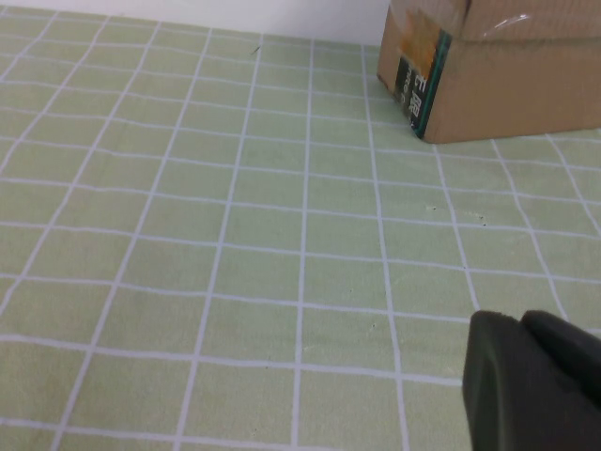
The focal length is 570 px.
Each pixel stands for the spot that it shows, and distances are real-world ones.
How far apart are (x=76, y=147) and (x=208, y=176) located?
3.74 inches

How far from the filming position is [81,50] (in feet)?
1.663

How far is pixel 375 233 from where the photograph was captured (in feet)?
1.168

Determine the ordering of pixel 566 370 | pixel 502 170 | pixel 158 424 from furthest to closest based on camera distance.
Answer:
pixel 502 170, pixel 158 424, pixel 566 370

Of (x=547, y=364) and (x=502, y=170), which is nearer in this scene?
(x=547, y=364)

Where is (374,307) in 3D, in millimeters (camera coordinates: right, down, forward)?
(42, 38, 309)

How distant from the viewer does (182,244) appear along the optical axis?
0.334m

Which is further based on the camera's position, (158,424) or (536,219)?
(536,219)

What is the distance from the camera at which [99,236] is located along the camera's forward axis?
0.332 m

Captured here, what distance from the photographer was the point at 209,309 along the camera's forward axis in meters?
0.298

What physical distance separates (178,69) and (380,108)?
17.8cm

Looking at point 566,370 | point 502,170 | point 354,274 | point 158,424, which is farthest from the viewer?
point 502,170

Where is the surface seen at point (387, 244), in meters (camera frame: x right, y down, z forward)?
(0.055, 0.004, 0.349)

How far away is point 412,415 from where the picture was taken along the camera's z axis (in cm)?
26.2

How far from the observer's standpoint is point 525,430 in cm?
6.8

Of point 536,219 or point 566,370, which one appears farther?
point 536,219

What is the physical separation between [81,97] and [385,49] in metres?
0.253

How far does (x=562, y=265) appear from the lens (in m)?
0.348

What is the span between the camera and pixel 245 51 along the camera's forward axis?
534 mm

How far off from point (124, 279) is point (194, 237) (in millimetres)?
50

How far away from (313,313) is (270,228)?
0.071 m

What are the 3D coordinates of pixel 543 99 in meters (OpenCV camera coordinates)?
(0.174, -0.098, 0.406)

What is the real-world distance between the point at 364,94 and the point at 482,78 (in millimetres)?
123
